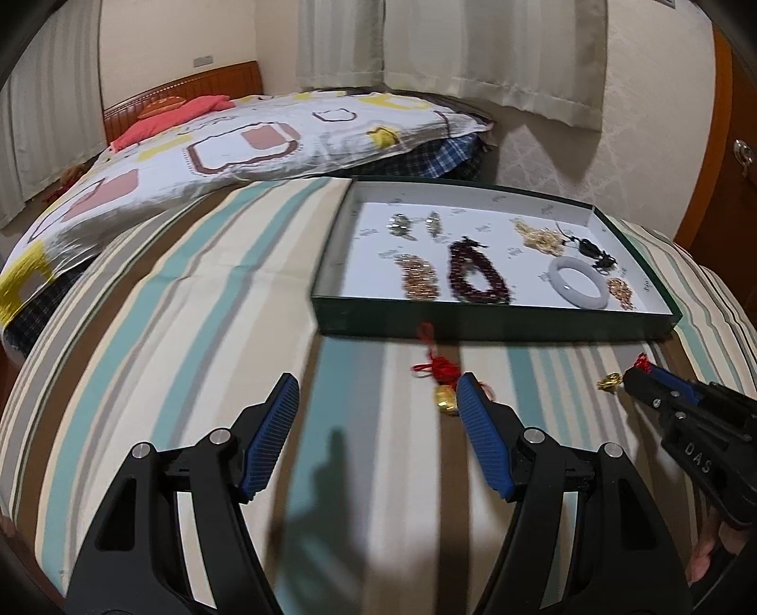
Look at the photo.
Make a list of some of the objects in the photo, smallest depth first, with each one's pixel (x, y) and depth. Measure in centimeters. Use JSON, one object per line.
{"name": "white jade bangle", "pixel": [577, 299], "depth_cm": 21.3}
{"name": "brown bead bracelet", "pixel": [463, 257], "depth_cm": 24.0}
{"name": "black cord necklace", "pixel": [604, 262], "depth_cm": 25.6}
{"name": "silver earring", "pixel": [400, 225], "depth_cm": 28.2}
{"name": "silver earring", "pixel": [433, 222], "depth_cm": 30.2}

